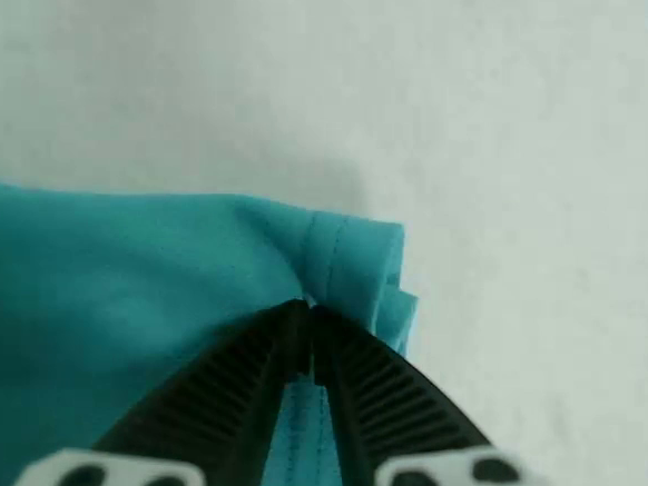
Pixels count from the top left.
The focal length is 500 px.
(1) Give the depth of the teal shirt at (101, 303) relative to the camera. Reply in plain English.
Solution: It's 5.2 inches away.
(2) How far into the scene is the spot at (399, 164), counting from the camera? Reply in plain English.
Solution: Maybe 5.1 inches.
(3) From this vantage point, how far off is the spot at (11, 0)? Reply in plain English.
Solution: The spot at (11, 0) sits about 5.2 inches away.
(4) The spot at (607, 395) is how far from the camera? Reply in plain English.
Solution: Its depth is about 5.2 inches.
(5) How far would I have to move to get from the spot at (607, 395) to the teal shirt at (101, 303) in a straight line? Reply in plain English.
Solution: They're about 5.4 inches apart.
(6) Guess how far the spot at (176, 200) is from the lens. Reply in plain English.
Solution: Approximately 5.3 inches.
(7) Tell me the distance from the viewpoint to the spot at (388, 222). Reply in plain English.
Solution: Around 4.8 inches.
